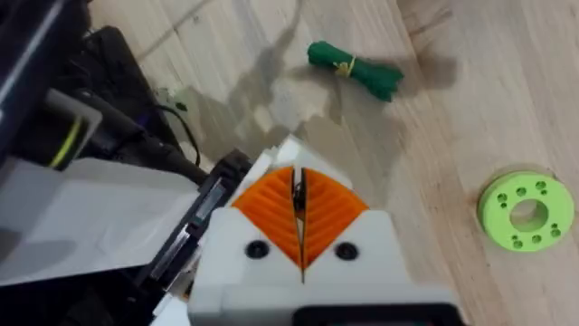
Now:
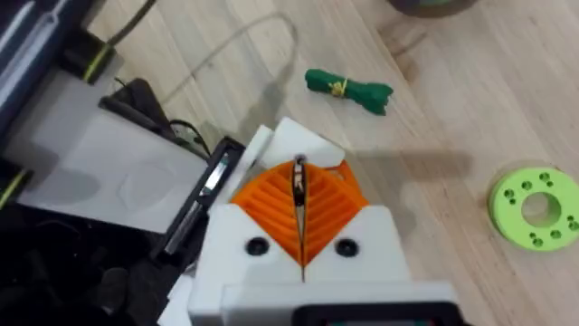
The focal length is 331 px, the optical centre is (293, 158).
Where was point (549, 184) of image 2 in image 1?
[543, 192]
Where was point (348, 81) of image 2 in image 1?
[356, 60]
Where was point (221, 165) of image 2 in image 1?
[215, 193]
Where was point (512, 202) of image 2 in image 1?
[503, 205]
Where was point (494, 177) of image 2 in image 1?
[491, 176]
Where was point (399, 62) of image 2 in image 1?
[415, 42]
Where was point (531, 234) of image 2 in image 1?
[513, 237]
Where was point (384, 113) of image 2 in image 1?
[389, 100]
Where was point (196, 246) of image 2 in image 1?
[185, 269]
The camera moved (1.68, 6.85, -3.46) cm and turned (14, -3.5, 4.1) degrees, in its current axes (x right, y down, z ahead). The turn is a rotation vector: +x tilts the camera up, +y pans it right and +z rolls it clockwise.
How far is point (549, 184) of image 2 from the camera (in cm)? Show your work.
Match in image 1: (543, 192)
Lens distortion: small
Corrected for the turn = (543, 192) rotated by (-14, 3.5, -4.1) degrees = (596, 260)
Disparity in y = 260 - 184 = 76 px
Pixels from centre = 260 - 158 = 102 px
Depth = (focal length · move down - pixels from centre · move ahead) / disparity = (331 · 6.85 - 102 · (-3.46)) / 76 = (2267.35 - (-352.92)) / 76 = 2620.27 / 76 = 34.5 cm
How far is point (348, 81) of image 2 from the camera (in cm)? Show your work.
Match in image 1: (356, 60)
Lens distortion: small
Corrected for the turn = (356, 60) rotated by (-14, 3.5, -4.1) degrees = (370, 138)
Disparity in y = 138 - 81 = 57 px
Pixels from centre = 138 - 158 = -20 px
Depth = (focal length · move down - pixels from centre · move ahead) / disparity = (331 · 6.85 - (-20) · (-3.46)) / 57 = (2267.35 - 69.2) / 57 = 2198.15 / 57 = 38.6 cm
